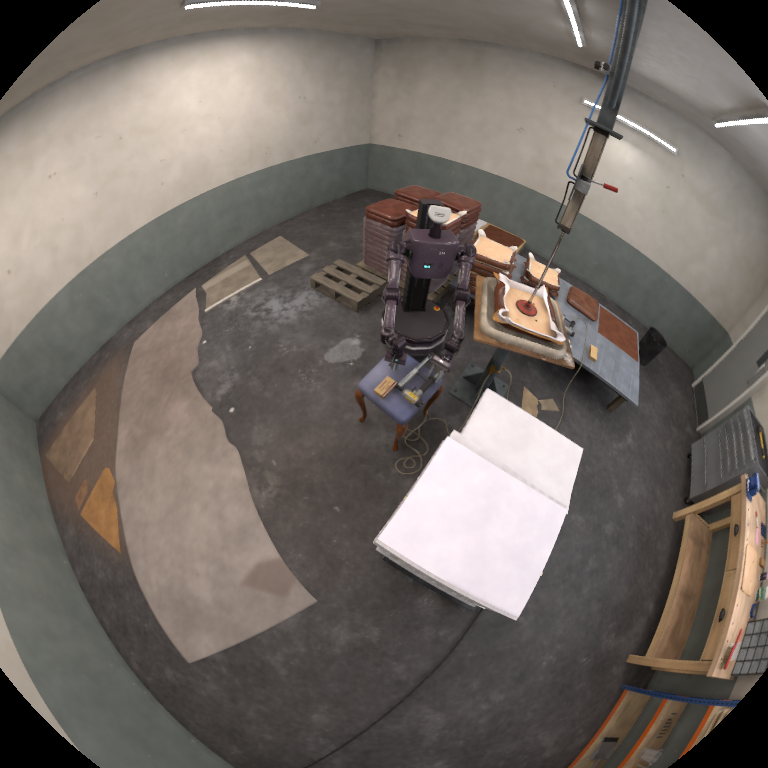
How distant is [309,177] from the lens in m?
3.365

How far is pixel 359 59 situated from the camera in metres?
2.241

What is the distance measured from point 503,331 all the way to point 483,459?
2.325 ft

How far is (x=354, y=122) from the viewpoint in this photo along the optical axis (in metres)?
3.167

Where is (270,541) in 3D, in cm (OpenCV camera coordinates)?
(-67.5, 93.7, 144.4)

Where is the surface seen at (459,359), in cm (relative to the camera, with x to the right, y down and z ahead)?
(61.5, -20.0, 228.4)

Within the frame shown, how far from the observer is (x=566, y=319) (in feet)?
6.994

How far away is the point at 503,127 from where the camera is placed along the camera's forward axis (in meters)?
2.453

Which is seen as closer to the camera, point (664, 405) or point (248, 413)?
point (248, 413)

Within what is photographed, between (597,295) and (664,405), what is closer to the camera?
(664,405)

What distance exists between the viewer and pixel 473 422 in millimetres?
1189

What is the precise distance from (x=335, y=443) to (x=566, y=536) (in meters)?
1.739

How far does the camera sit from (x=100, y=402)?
5.899 feet

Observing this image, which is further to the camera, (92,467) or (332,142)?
(332,142)

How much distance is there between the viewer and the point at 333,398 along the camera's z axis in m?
2.016

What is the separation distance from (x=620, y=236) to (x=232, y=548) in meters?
5.061

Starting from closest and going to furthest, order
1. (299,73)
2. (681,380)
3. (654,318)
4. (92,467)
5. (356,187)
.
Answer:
(92,467), (299,73), (681,380), (654,318), (356,187)

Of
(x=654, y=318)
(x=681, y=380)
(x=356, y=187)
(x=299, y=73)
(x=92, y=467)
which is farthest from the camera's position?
(x=356, y=187)

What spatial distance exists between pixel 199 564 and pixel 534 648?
2.181m

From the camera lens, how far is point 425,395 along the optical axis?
5.041 ft

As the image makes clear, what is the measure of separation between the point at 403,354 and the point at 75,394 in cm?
343.0

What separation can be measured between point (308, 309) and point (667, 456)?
3891 mm

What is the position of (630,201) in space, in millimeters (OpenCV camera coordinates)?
(3026, -2240, 2082)
